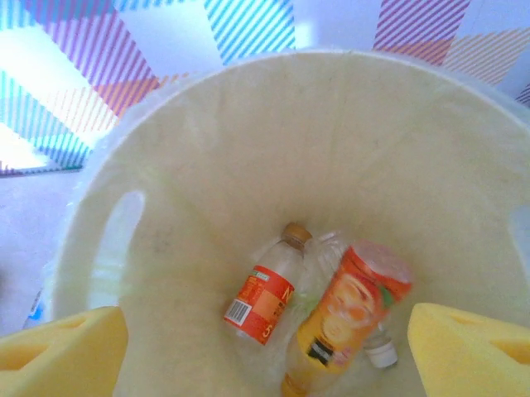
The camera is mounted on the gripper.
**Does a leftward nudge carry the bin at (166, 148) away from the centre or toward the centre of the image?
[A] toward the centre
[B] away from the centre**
B

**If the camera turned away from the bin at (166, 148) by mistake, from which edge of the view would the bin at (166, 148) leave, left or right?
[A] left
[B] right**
A

